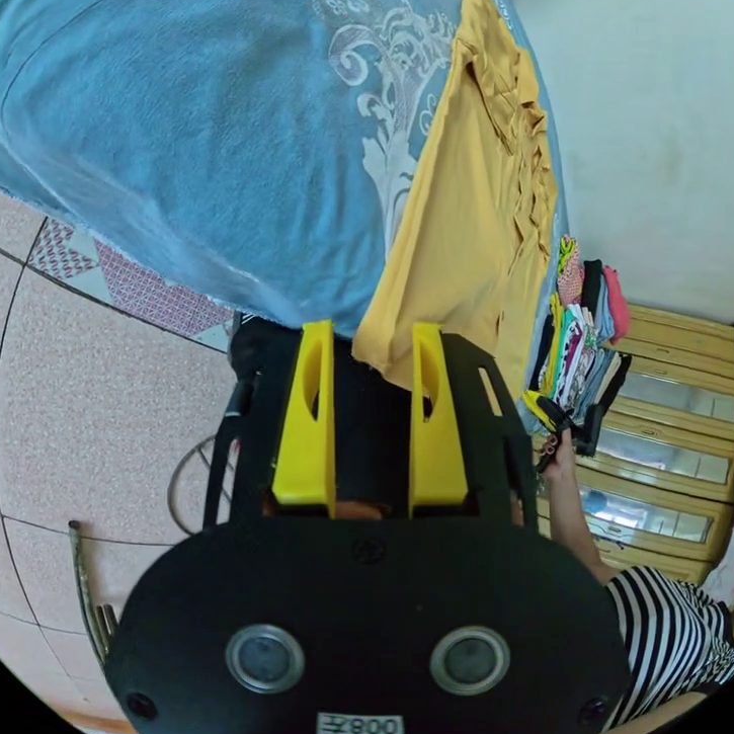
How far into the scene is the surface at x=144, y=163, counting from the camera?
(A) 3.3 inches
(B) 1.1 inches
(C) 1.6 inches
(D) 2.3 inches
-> A
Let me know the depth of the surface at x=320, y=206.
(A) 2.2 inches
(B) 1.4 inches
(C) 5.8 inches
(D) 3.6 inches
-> C
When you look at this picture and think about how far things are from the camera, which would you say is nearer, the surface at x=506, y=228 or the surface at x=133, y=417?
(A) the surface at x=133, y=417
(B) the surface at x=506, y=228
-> B
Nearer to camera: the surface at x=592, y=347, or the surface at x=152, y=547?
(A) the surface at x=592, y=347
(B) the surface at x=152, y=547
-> B
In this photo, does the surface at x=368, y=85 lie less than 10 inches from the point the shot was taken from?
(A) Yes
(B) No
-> A
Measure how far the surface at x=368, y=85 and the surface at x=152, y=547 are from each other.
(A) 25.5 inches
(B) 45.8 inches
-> B
